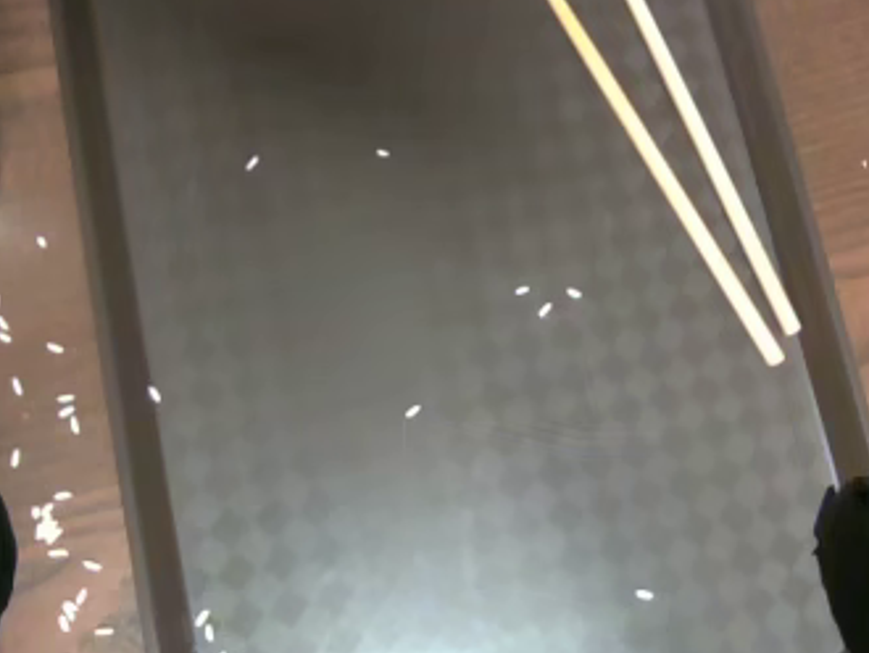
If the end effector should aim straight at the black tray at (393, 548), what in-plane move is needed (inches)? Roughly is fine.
left by 0 inches, down by 8 inches
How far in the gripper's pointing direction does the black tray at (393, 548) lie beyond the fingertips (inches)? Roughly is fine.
7 inches
